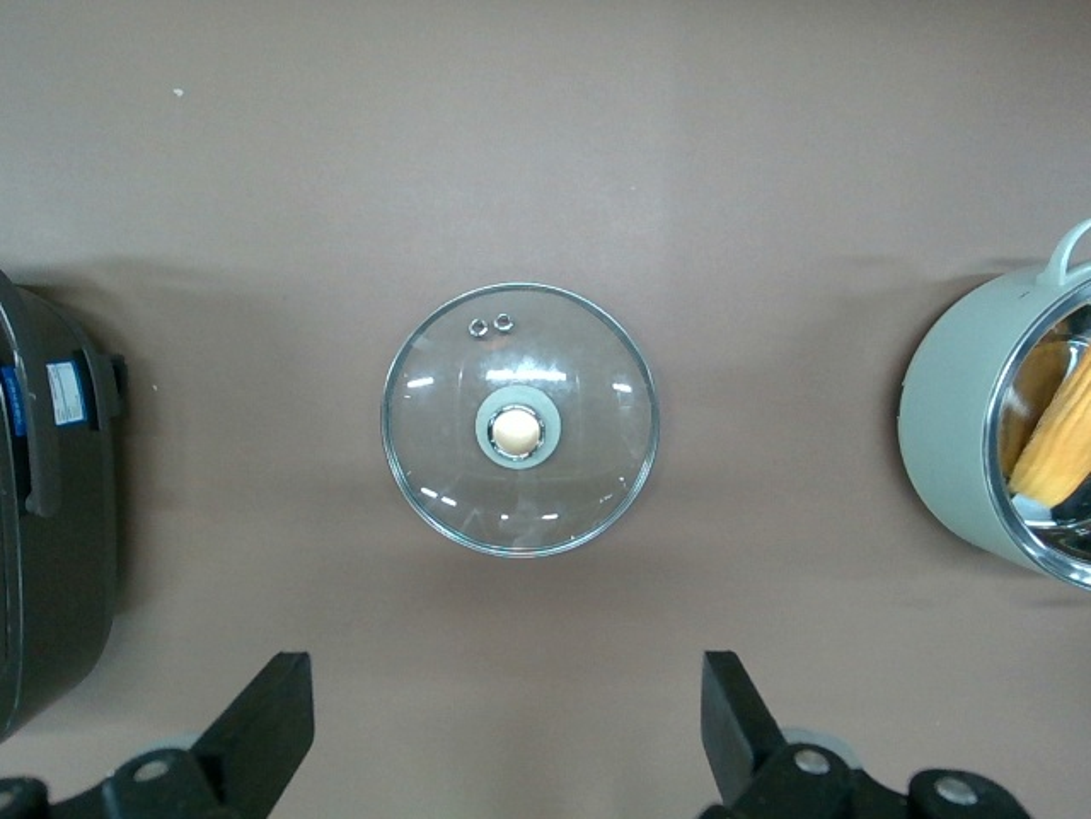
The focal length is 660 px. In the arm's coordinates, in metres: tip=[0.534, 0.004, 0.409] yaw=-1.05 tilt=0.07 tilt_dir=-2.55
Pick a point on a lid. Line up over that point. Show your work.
Lid: pixel (520, 408)
Going straight down, the gripper lands at: (535, 423)
Error right in the image ~ -0.012 m
Error up in the image ~ 0.011 m
Image right, in the arm's axes = (cos(yaw), sin(yaw)) = (cos(-1.05), sin(-1.05)) = (0.498, -0.867)
Image up, in the arm's axes = (-sin(yaw), cos(yaw)) = (0.867, 0.498)
Move = error right * image right + error up * image up = -0.012 * (0.498, -0.867) + 0.011 * (0.867, 0.498) = (0.004, 0.016) m
New position = tip + move = (0.534, 0.004) + (0.004, 0.016) = (0.538, 0.020) m
Length of the move = sqrt(0.004**2 + 0.016**2) = 0.016 m
Lined up before the move (within 0.02 m)? 0.016 < 0.02, so yes
